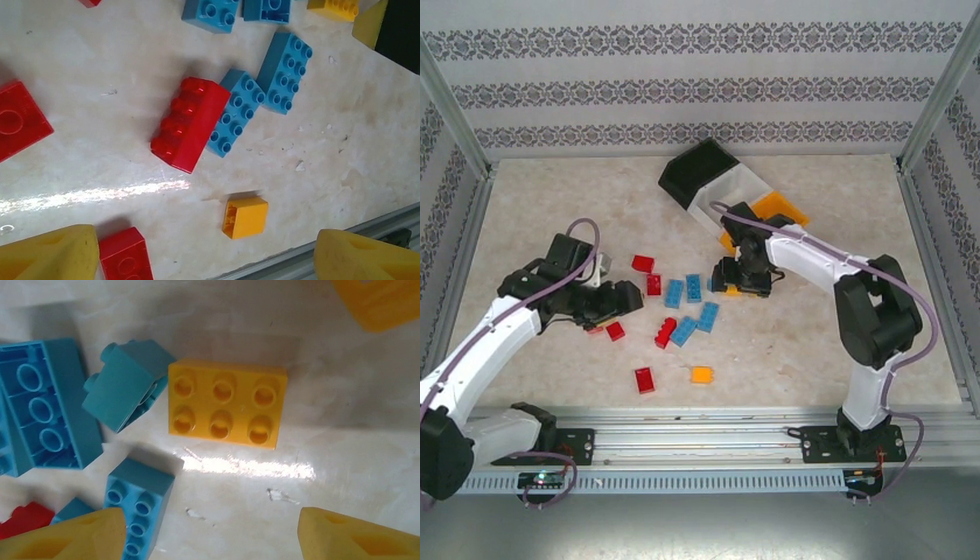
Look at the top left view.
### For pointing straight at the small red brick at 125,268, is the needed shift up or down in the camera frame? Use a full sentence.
In this camera frame, the fingers aim at the small red brick at 125,268 once they move down.

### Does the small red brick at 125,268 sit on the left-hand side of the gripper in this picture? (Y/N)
Y

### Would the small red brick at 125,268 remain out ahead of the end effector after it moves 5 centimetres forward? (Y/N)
Y

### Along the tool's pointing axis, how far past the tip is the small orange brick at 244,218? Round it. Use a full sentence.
Measured along the approach axis, the fingertips are short of the small orange brick at 244,218 by 15 centimetres.

